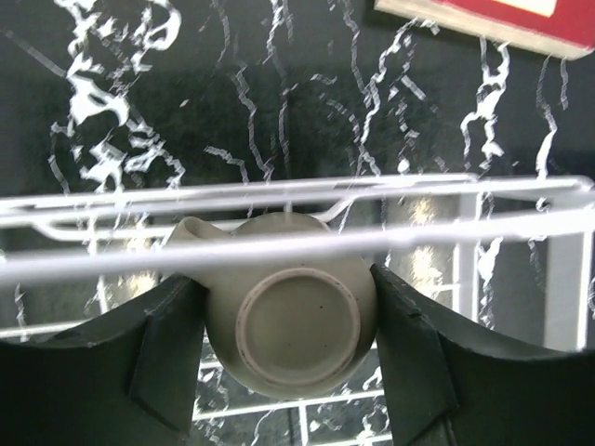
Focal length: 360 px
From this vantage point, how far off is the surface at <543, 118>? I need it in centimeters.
It's roughly 22 centimeters from the lens.
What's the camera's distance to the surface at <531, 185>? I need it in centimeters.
Somewhere near 23 centimeters.
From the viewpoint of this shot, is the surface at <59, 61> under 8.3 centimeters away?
No.
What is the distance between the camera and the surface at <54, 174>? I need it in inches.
Depth: 7 inches.
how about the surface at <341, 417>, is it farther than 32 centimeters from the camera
No.
